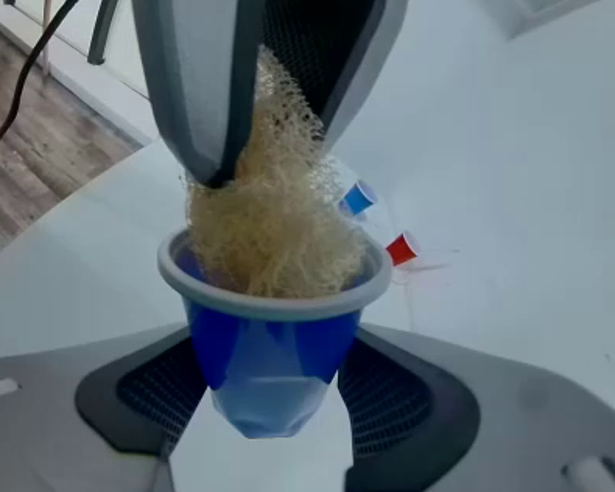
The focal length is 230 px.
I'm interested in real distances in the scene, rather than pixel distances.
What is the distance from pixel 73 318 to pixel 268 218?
0.734 ft

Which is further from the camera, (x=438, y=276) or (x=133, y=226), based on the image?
(x=438, y=276)

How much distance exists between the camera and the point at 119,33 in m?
0.860

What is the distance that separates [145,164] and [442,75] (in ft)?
3.611

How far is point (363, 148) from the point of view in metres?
1.027

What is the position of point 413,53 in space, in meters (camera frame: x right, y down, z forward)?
(0.454, -0.742, 0.724)

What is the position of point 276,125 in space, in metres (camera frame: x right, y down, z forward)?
(-0.009, -0.035, 0.062)

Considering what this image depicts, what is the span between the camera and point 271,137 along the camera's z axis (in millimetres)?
61

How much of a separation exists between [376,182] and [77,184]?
1.530 metres

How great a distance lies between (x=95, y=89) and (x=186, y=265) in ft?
6.299

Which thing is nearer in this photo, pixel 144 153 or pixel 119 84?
pixel 144 153

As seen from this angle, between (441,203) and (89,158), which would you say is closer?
(441,203)

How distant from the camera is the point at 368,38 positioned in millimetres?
59

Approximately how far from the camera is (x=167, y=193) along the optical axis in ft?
0.929

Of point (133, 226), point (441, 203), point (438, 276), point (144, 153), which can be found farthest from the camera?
point (441, 203)

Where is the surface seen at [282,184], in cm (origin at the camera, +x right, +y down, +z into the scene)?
(-0.6, -1.6, 6.0)

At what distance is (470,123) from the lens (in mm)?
653

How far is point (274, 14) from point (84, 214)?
0.278 metres

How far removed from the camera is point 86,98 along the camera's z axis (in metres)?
0.973

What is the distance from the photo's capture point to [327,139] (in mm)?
72

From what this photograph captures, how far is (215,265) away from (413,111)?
3.623 ft

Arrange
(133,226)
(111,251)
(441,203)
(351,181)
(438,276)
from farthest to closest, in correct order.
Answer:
(351,181) → (441,203) → (438,276) → (133,226) → (111,251)

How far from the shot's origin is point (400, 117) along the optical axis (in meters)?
0.905
